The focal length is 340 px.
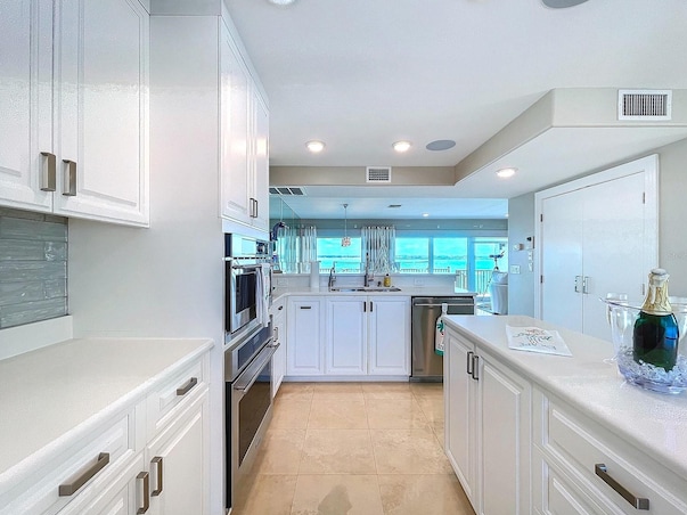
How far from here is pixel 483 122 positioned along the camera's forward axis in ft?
7.82

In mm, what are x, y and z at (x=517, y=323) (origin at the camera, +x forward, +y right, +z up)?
(1846, 963, -360)

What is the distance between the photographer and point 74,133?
1.02 metres

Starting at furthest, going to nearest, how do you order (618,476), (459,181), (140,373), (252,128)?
(459,181) > (252,128) > (140,373) > (618,476)

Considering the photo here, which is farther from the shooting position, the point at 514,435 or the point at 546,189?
the point at 546,189

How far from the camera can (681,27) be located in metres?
1.42

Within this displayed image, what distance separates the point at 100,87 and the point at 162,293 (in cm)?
77

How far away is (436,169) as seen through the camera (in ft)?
11.8

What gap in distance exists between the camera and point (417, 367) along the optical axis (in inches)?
135

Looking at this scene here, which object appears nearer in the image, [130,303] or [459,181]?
[130,303]

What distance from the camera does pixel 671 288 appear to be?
7.50 feet

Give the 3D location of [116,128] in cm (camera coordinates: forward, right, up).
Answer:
(120, -81, 46)

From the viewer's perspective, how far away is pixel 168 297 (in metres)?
1.40

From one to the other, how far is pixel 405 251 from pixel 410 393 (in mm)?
5503

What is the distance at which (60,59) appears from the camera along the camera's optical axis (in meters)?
0.97

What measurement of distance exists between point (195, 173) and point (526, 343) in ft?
4.94

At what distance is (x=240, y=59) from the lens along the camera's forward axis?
1.54 metres

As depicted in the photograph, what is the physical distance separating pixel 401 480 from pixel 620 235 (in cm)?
254

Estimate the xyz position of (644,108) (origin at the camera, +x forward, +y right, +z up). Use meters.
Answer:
(1.94, 1.76, 0.87)

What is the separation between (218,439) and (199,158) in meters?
1.17

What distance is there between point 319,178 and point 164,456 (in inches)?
116

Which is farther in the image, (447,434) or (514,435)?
(447,434)

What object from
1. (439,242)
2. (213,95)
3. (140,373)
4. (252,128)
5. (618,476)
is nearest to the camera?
(618,476)
